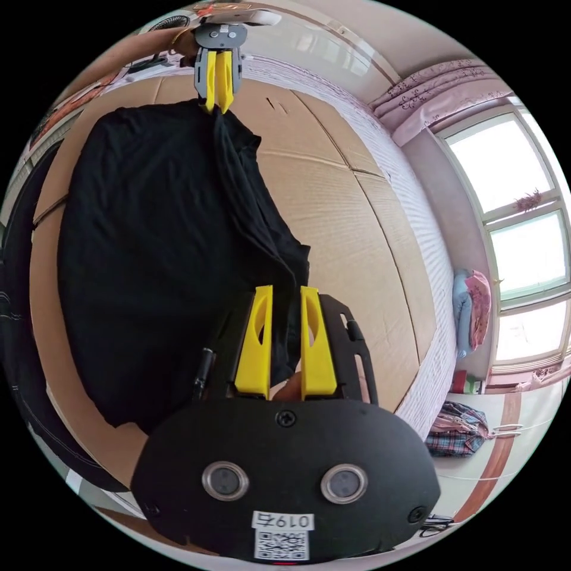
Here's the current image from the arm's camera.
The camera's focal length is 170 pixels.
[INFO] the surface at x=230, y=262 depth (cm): 24
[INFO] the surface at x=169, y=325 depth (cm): 18
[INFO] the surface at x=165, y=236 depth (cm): 20
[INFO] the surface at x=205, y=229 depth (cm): 23
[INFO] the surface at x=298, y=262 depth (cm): 29
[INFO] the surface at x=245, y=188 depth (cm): 27
